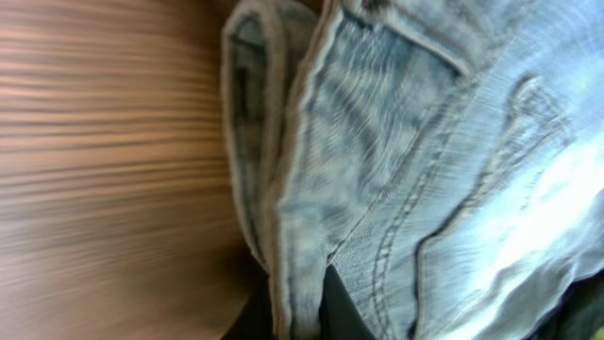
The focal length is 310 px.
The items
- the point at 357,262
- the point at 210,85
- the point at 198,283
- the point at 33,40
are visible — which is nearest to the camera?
the point at 33,40

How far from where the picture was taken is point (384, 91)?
0.395 feet

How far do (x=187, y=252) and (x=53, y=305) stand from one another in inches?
1.53

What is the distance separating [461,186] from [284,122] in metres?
0.127

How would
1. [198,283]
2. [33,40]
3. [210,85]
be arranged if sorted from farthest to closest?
1. [198,283]
2. [210,85]
3. [33,40]

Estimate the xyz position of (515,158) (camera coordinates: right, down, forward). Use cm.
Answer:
(13.8, -0.8, 19.6)

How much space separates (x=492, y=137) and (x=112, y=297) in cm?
19.4

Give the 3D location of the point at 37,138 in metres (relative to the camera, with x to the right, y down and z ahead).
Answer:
(-0.061, -0.007, 0.069)

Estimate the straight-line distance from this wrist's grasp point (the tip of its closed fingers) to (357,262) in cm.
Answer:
7.1

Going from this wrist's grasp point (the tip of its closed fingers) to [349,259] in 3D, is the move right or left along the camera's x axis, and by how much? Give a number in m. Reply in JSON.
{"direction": "right", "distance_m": 0.024}

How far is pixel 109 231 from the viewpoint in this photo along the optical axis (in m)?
0.088

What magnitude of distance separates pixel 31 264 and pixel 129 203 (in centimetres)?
2.9

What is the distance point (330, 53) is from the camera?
0.101 meters

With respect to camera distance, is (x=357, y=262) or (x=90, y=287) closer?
(x=90, y=287)

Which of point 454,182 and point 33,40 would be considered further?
point 454,182

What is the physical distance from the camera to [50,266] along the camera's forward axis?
8.4 centimetres

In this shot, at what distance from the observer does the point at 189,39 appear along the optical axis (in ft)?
0.248

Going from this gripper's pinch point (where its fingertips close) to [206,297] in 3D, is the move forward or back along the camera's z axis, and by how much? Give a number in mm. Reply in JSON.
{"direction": "forward", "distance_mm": 22}

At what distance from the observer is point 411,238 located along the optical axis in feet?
0.570

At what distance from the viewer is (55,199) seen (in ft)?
0.252

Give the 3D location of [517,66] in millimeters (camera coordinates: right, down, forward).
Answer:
(112, -54, 158)

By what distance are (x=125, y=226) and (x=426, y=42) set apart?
12.5 cm

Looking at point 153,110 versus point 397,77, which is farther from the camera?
point 397,77

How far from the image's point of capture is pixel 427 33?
0.389 feet

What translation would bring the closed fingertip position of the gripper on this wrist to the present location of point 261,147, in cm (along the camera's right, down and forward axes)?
(-1.3, -4.1, 0.7)

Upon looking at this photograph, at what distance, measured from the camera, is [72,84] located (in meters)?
0.068

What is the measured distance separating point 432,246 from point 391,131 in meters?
0.094
